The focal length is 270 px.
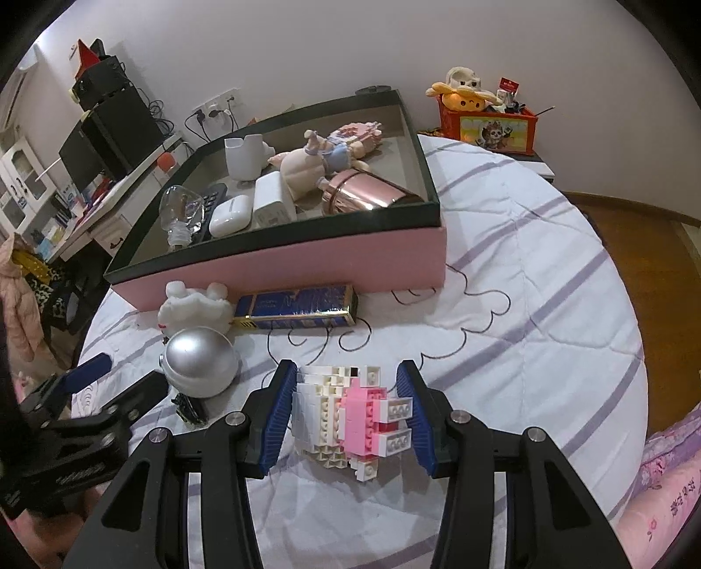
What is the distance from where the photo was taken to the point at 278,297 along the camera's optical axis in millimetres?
162

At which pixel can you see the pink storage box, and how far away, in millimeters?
(306, 262), 142 millimeters

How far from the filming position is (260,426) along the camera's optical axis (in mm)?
73

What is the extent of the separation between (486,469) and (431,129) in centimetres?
116.5

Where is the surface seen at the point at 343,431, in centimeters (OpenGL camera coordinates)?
(-0.1, -4.8, -9.0)

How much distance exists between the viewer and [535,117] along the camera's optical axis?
0.56 m

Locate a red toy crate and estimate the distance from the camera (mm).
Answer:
[486, 126], 652 mm

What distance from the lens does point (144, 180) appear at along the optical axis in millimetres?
782

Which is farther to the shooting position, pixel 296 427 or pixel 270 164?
pixel 270 164

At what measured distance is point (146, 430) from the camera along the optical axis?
14.3 cm

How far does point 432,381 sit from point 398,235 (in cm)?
7.2

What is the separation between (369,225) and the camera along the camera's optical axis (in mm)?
120

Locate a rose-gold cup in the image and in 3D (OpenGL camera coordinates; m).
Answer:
(368, 197), at (0.012, 0.056, -0.140)

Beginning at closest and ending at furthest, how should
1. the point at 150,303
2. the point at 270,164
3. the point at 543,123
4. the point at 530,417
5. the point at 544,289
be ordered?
the point at 530,417 → the point at 544,289 → the point at 150,303 → the point at 270,164 → the point at 543,123

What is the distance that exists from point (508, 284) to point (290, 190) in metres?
0.18

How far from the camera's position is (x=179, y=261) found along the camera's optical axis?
0.15 m

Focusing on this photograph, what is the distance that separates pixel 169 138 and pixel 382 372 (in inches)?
53.23

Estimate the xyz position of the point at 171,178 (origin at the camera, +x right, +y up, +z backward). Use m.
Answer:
(-0.214, 0.150, -0.258)

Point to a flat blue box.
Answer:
(297, 303)

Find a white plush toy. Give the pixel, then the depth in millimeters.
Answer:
(192,303), 141 millimeters

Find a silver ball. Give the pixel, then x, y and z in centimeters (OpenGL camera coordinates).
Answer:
(199, 360), at (-7.8, -3.2, -12.7)

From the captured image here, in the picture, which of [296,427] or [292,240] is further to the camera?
[292,240]

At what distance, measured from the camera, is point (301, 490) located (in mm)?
106
